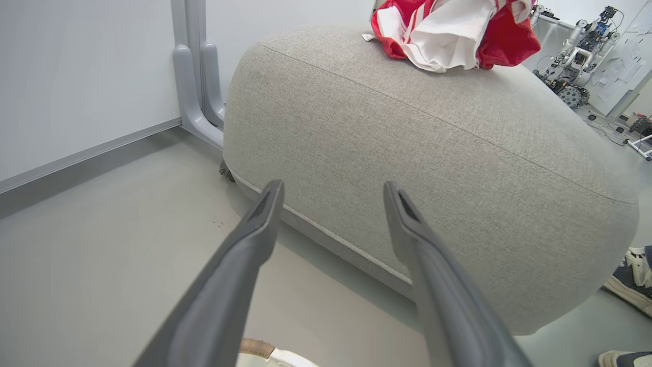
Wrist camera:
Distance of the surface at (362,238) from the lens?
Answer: 36.3 cm
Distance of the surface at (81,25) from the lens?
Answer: 36.2 cm
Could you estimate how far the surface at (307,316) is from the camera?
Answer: 40.7 cm
